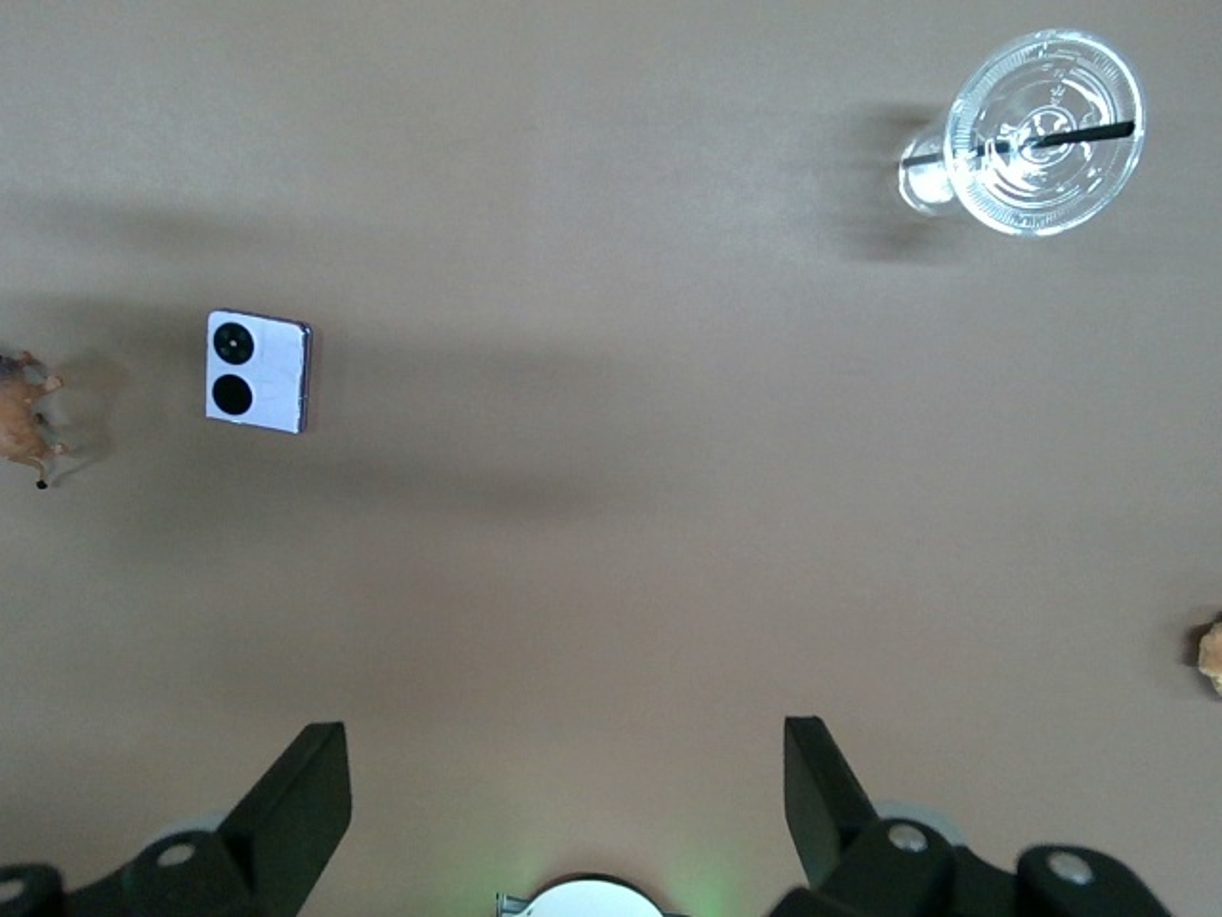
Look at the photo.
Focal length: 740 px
The depth of the phone near (258,373) is 55.8 centimeters.
